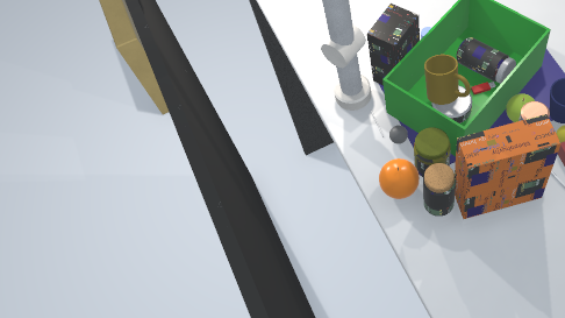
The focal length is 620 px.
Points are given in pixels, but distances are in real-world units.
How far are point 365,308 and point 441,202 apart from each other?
3.250ft

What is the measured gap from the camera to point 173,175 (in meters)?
2.445

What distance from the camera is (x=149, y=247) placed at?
7.589ft

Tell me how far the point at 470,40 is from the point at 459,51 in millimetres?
34

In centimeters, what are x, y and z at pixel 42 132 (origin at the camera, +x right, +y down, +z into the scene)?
(-95.8, -10.7, 268.0)

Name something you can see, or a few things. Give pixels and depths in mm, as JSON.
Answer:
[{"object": "mug", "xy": [444, 83], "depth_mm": 1207}, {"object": "jar", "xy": [430, 149], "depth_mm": 1154}]

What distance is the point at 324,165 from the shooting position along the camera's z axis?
2325 mm

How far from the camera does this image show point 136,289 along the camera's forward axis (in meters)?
2.242

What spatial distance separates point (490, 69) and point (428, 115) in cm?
19.2

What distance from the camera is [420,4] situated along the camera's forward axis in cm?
146.2

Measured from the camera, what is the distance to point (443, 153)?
1147 millimetres

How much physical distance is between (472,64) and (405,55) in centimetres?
15.2

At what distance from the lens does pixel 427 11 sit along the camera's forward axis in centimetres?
144.8

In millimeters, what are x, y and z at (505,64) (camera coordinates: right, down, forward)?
(462, -197, 1243)

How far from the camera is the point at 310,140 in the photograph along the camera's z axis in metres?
2.296
